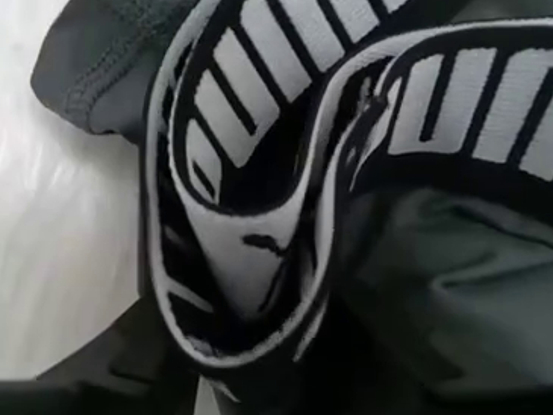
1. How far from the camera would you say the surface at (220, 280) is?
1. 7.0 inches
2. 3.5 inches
2. 3.5 inches
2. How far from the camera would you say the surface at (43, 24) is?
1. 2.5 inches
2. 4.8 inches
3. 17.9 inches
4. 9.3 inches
2. 4.8 inches
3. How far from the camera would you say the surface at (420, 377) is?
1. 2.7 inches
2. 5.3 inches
1. 2.7 inches
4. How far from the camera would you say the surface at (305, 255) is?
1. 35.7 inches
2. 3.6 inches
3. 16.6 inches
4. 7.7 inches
2. 3.6 inches
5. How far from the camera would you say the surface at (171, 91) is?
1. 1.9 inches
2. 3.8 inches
2. 3.8 inches
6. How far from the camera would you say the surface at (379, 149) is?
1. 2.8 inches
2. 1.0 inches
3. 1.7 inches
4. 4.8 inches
4. 4.8 inches
